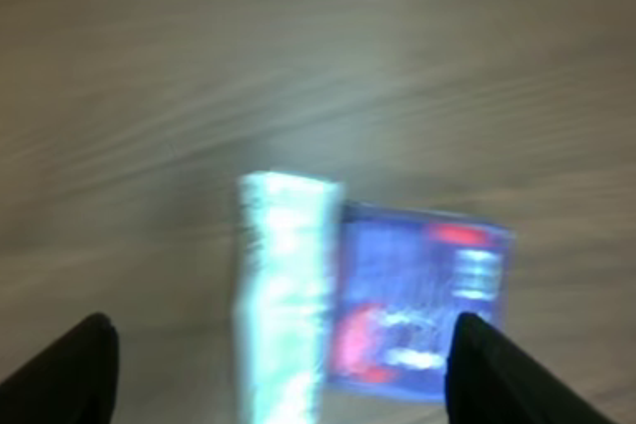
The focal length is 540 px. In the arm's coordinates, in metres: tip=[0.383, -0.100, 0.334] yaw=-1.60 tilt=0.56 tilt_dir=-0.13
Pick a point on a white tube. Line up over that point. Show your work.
White tube: at (290, 202)
Where the gripper would land: (244, 237)
Gap right in the image: about 0.034 m
Gap up in the image: about 0.028 m
Image right, in the arm's axes = (cos(yaw), sin(yaw)) = (cos(-1.60), sin(-1.60)) = (-0.029, -1.000)
Image up, in the arm's axes = (-sin(yaw), cos(yaw)) = (1.000, -0.029)
Move = gap right * image right + gap up * image up = 0.034 * (-0.029, -1.000) + 0.028 * (1.000, -0.029) = (0.027, -0.035) m
Target = tip + move = (0.383, -0.100) + (0.027, -0.035) = (0.410, -0.135) m
Distance to move = sqrt(0.027^2 + (-0.035)^2) = 0.044 m
Lined up already (within 0.02 m)? 0.044 >= 0.02, so no
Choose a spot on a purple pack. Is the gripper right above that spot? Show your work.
Purple pack: at (423, 259)
Where the gripper would land: (244, 237)
Gap right in the image: about 0.126 m
Gap up in the image: about -0.011 m
Image right, in the arm's axes = (cos(yaw), sin(yaw)) = (cos(-1.60), sin(-1.60)) = (-0.029, -1.000)
Image up, in the arm's axes = (-sin(yaw), cos(yaw)) = (1.000, -0.029)
Move = gap right * image right + gap up * image up = 0.126 * (-0.029, -1.000) + (-0.011) * (1.000, -0.029) = (-0.015, -0.126) m
Target = tip + move = (0.383, -0.100) + (-0.015, -0.126) = (0.368, -0.226) m
Distance to move = sqrt((-0.015)^2 + (-0.126)^2) = 0.127 m
Lined up (within 0.02 m)? 0.127 >= 0.02, so no
